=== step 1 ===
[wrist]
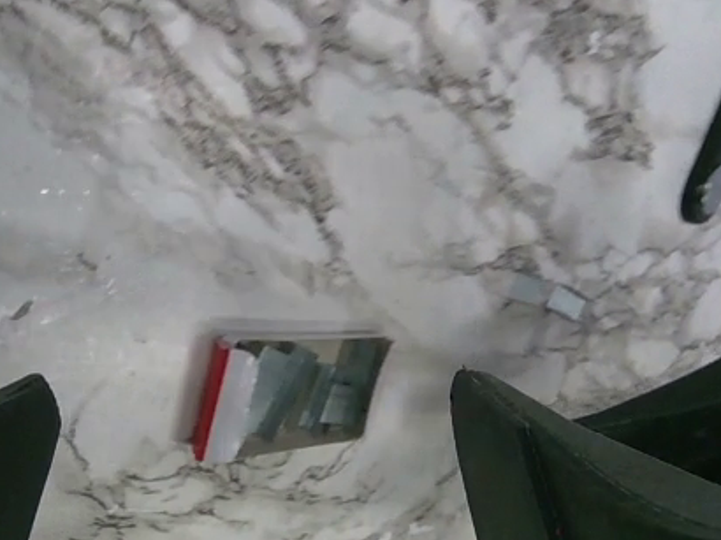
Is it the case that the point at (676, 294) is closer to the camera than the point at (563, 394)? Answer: No.
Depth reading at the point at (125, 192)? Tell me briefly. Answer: Roughly 0.172 m.
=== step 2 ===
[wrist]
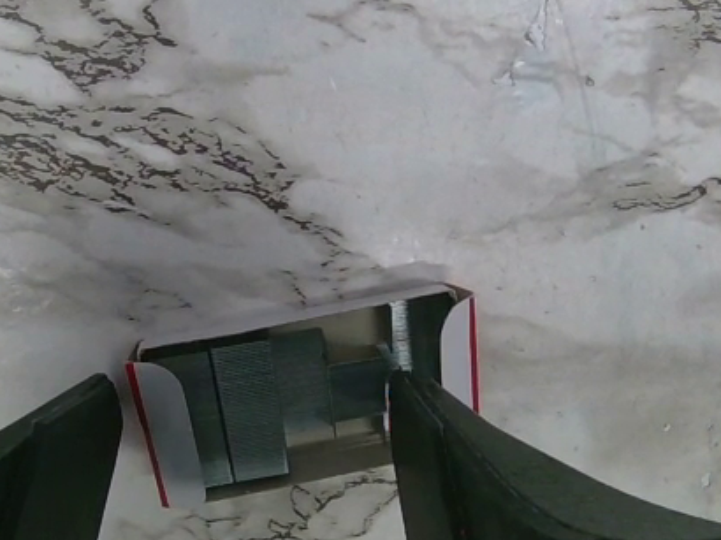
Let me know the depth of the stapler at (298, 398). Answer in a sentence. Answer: It's about 0.152 m away.
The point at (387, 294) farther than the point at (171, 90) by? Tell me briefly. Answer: Around 0.024 m, I think.
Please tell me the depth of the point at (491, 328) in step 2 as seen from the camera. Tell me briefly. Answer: Around 0.161 m.
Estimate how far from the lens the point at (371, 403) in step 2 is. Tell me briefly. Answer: 0.156 m or so.
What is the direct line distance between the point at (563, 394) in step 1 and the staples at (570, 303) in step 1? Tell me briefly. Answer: Roughly 0.057 m.
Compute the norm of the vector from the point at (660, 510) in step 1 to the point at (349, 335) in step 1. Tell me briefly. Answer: 0.173 m or so.
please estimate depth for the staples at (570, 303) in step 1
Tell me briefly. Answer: Depth: 0.347 m.
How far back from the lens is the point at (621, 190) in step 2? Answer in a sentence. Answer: The camera is 0.155 m from the point at (621, 190) in step 2.
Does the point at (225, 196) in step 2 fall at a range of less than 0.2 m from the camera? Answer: Yes.
